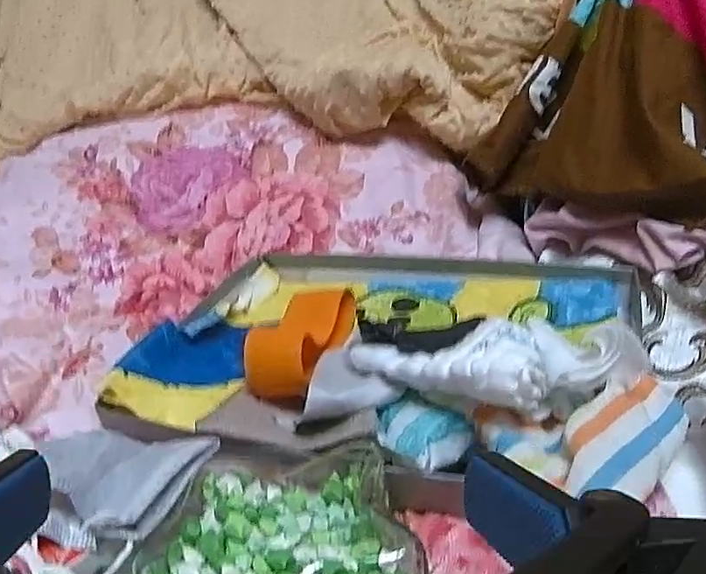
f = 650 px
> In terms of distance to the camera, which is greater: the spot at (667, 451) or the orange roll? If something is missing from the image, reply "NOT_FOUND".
orange roll
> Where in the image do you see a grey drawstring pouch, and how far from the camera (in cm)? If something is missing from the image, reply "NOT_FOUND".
(128, 475), 32.1 cm
